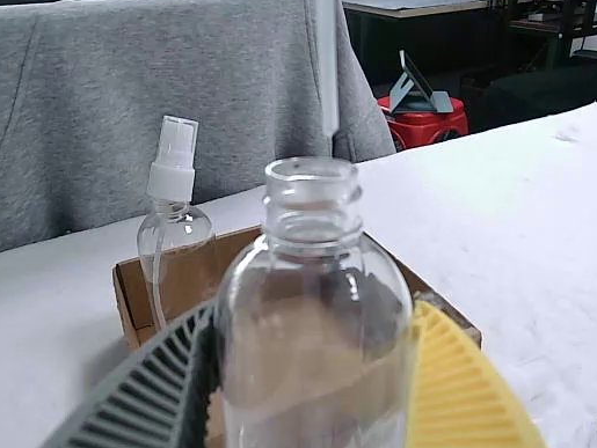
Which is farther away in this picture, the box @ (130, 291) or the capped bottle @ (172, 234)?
box
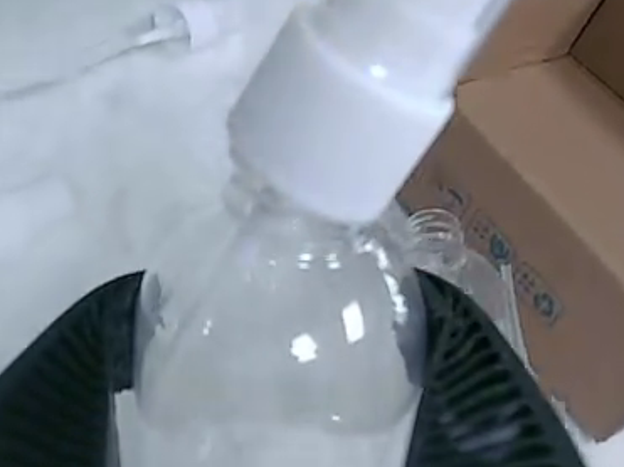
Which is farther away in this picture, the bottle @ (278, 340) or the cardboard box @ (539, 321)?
cardboard box
